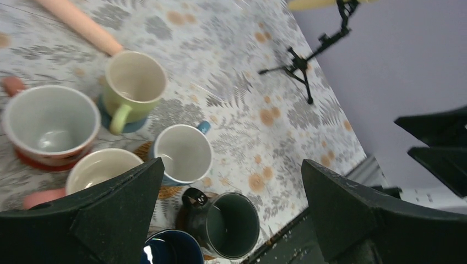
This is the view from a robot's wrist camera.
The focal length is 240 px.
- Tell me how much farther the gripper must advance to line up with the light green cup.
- 226 mm.
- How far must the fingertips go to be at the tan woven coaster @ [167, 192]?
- 274 mm.
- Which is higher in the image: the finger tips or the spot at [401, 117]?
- The spot at [401, 117].
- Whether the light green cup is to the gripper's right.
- No.
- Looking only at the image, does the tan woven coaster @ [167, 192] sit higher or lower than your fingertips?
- Lower.
